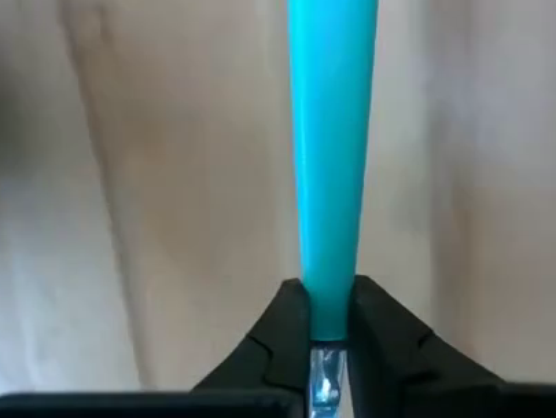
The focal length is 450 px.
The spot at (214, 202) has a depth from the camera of 131 mm.
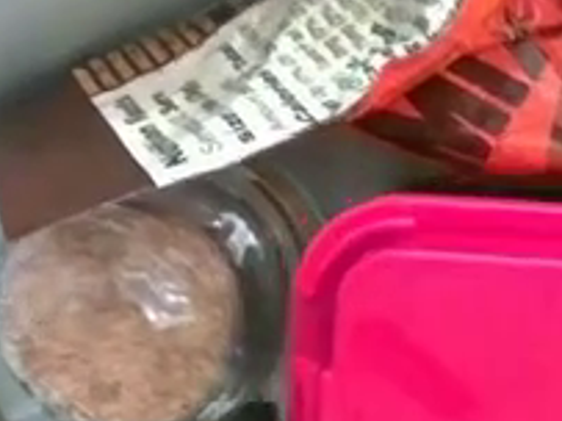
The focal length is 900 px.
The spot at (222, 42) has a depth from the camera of 139 mm.
